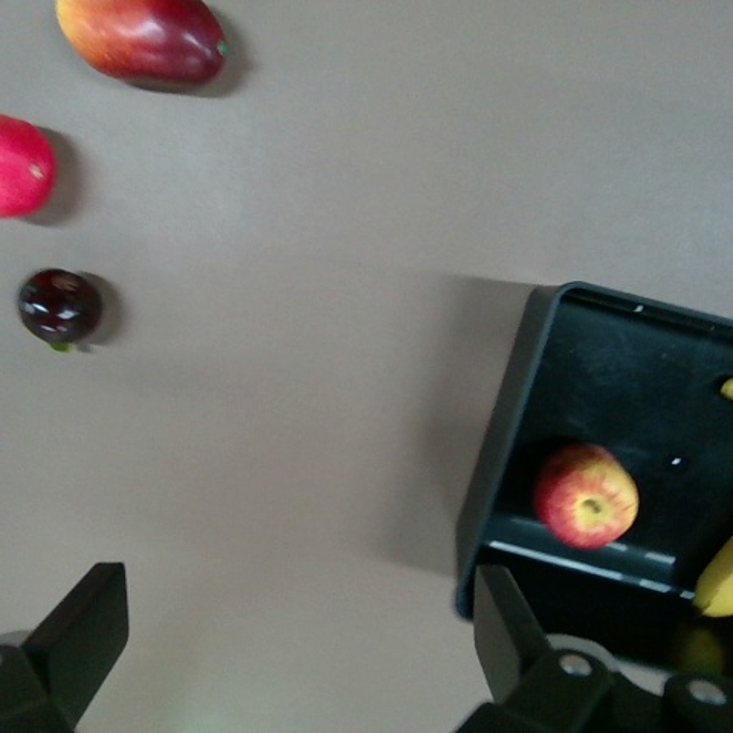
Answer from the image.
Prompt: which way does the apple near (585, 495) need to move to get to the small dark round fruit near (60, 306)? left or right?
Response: Left

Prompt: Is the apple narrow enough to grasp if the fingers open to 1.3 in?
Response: No

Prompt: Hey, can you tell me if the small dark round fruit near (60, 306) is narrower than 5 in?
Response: Yes

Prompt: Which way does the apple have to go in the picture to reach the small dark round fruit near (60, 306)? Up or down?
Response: Up

